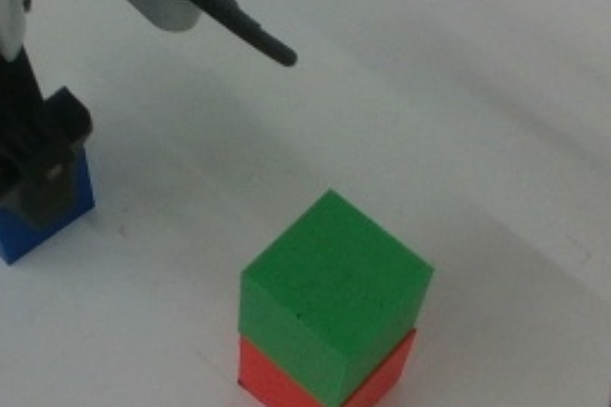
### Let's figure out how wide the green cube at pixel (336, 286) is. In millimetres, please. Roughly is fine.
57

